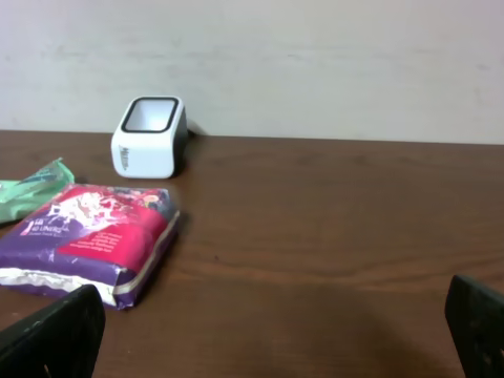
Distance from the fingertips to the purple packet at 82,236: 0.25 m.
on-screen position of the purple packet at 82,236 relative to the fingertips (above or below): Above.
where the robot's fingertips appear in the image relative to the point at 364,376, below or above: Above.
